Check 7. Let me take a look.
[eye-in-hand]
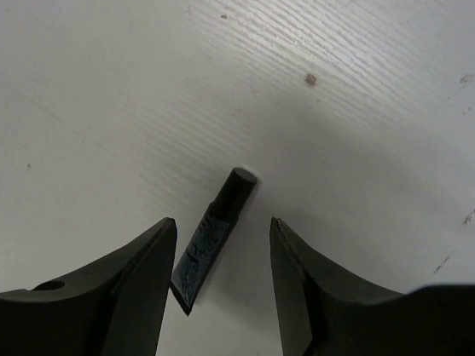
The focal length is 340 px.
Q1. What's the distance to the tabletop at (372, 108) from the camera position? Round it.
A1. Estimated at 17cm.

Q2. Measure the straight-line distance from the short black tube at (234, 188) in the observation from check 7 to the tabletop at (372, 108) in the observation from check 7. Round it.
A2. I get 8cm.

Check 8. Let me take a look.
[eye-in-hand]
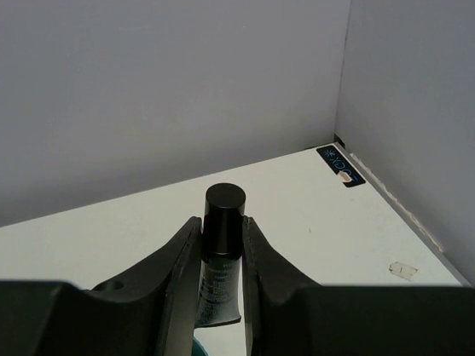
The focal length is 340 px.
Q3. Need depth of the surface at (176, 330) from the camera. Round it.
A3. It's 9cm away.

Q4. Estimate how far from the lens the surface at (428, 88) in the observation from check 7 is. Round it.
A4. 16cm or so.

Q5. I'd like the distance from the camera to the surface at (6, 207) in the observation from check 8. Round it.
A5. 55cm from the camera.

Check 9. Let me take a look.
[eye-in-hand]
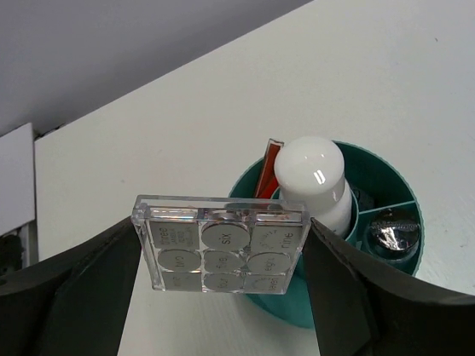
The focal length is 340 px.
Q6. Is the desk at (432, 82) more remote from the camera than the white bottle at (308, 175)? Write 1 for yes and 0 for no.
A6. 1

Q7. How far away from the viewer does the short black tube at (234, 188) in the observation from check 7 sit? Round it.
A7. Roughly 18cm.

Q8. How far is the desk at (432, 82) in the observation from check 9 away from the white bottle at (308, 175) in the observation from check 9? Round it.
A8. Around 31cm.

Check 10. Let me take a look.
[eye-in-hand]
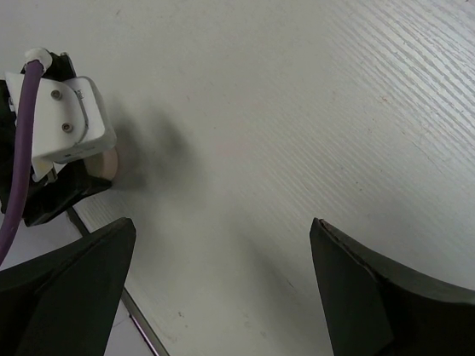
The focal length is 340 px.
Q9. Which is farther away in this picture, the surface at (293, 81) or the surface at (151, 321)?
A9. The surface at (151, 321) is the farther one.

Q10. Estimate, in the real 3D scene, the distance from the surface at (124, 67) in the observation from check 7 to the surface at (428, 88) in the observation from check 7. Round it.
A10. Somewhere around 16cm.

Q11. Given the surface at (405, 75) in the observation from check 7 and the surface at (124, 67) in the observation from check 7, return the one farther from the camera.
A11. the surface at (124, 67) in the observation from check 7

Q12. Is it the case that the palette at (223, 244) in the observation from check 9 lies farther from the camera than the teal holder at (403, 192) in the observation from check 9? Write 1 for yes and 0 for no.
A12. 0

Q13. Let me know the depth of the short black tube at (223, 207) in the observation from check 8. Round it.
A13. Estimated at 12cm.

